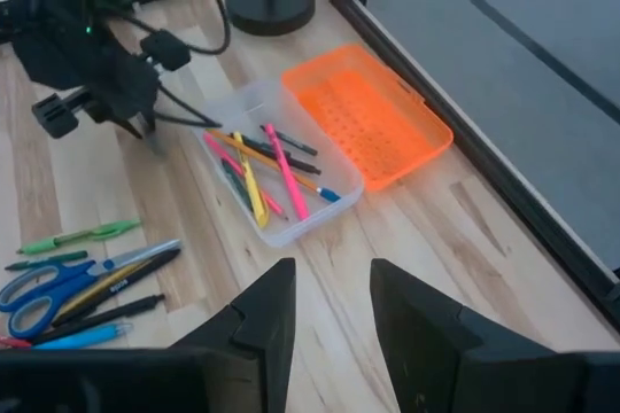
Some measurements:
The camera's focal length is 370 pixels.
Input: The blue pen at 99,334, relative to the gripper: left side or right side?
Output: left
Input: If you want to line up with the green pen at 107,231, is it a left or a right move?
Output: left
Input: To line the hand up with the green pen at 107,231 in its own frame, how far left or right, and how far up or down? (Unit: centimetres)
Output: left by 23.1 centimeters and down by 11.8 centimeters
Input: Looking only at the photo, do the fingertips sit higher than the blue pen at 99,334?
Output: yep
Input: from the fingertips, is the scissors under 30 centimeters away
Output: nope
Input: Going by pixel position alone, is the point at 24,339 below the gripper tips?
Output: yep
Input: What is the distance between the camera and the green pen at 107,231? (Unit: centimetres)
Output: roughly 42.8 centimeters
